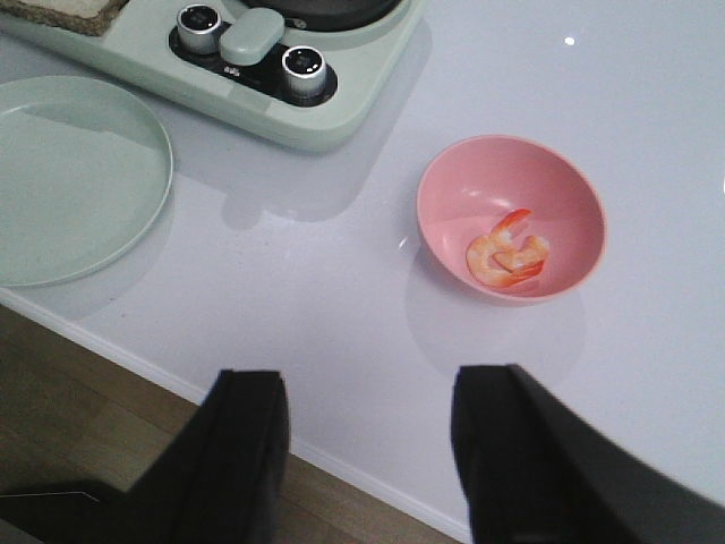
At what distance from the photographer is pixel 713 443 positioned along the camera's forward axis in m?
0.387

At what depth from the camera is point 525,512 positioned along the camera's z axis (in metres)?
0.081

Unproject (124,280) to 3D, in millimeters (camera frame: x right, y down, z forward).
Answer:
(-167, 15, 399)

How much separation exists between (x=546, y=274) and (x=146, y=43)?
0.343m

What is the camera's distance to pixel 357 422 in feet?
1.219

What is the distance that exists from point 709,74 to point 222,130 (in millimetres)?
473

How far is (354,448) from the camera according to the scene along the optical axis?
0.364 m

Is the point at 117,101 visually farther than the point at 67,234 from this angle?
Yes

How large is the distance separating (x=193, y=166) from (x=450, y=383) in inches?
10.27

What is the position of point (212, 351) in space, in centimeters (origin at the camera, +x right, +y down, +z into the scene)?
(-10.1, 6.4, 38.4)

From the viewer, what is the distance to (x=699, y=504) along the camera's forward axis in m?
0.073

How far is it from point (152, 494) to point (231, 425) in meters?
0.018

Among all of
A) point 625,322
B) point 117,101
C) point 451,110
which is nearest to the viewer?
point 625,322

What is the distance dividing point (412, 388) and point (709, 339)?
0.231 meters

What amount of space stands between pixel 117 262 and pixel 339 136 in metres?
0.186

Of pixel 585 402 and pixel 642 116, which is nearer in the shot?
pixel 585 402

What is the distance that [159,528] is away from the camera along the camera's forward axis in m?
0.076

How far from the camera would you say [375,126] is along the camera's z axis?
485 mm

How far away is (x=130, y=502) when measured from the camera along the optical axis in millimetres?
81

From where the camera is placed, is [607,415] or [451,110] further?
[451,110]

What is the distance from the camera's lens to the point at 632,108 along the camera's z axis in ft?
1.718

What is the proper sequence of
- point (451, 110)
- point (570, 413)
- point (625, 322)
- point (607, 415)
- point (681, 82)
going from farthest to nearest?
point (681, 82)
point (451, 110)
point (625, 322)
point (607, 415)
point (570, 413)

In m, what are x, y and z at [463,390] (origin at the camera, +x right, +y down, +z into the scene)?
(0.020, 0.026, 0.109)
